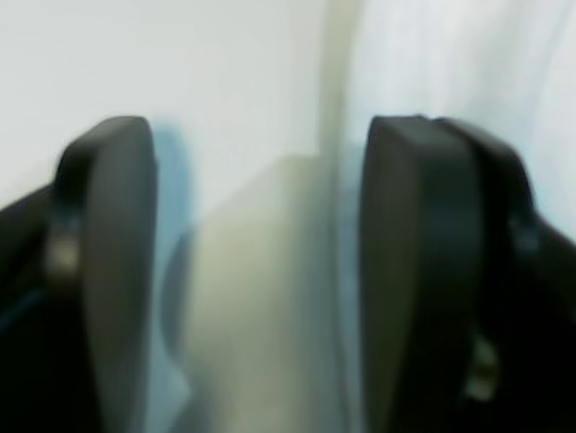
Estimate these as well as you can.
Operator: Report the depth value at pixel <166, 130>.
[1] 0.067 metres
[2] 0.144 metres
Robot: 2
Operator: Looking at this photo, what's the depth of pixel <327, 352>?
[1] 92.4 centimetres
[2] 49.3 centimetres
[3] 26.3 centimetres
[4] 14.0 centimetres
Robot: 4
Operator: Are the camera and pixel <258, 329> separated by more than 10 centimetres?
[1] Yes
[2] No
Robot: 1
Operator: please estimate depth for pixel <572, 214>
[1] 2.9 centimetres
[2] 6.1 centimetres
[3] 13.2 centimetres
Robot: 3
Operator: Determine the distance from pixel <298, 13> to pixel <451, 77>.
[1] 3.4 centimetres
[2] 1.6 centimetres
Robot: 1
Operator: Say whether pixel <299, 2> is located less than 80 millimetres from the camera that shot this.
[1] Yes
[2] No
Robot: 2
